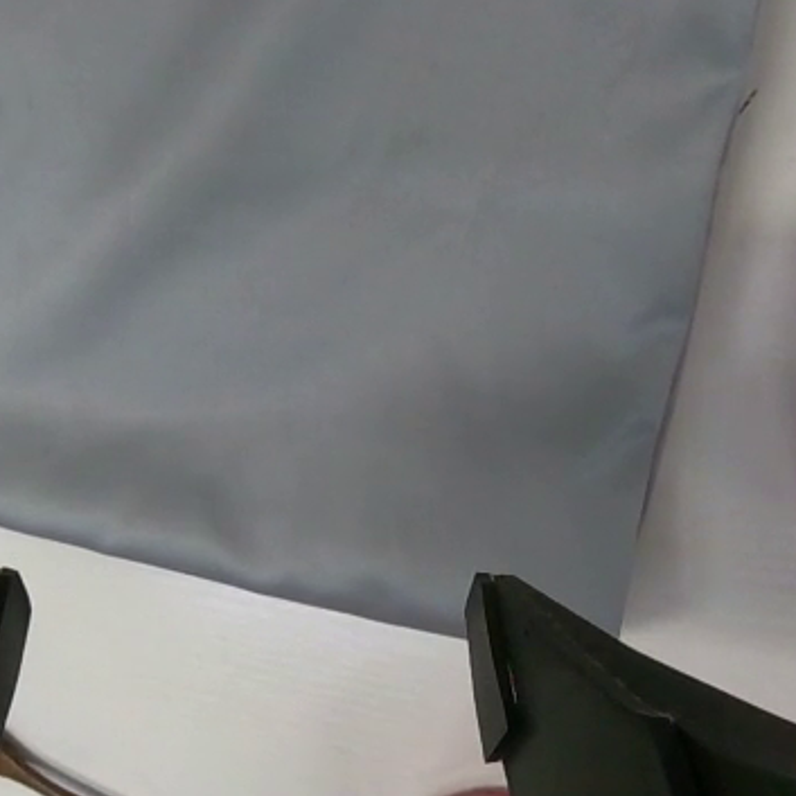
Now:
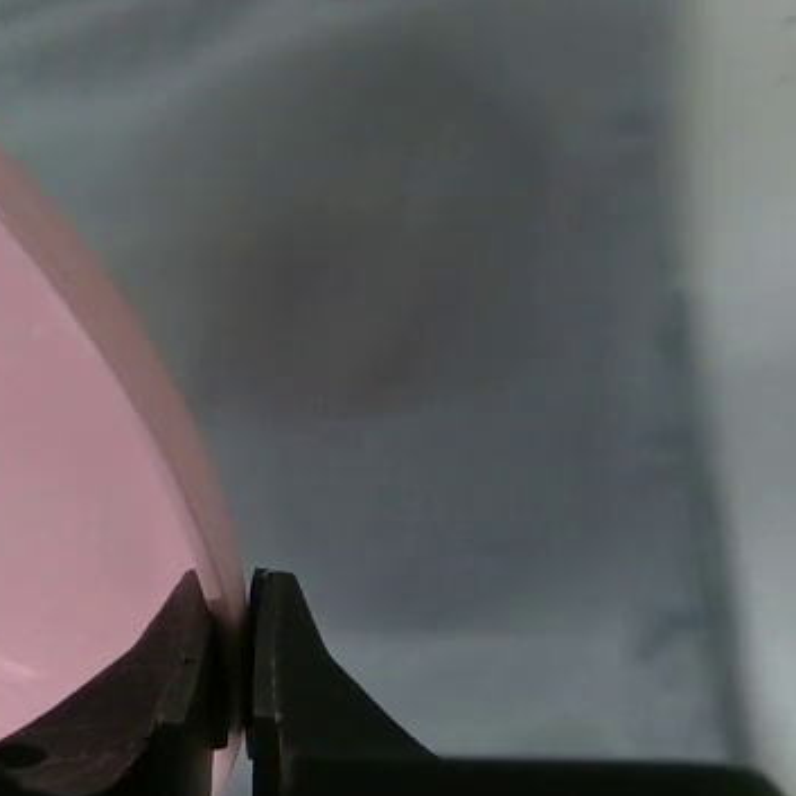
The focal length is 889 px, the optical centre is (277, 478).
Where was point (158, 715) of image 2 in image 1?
on the gripper
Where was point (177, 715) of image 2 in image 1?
on the gripper
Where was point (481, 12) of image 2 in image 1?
out of view
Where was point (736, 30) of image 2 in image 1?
out of view
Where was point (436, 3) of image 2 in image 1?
out of view
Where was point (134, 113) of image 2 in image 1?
out of view
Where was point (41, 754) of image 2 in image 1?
on the gripper
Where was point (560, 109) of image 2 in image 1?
out of view
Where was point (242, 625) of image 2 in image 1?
on the gripper
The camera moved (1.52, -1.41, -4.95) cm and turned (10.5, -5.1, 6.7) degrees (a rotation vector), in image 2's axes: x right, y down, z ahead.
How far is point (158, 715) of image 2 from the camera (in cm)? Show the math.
Match in image 1: it moves with the camera, so can't triangulate
Estimated depth: about 8.6 cm
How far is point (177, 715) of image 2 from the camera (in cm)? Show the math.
Match in image 1: it moves with the camera, so can't triangulate
Estimated depth: about 8.7 cm
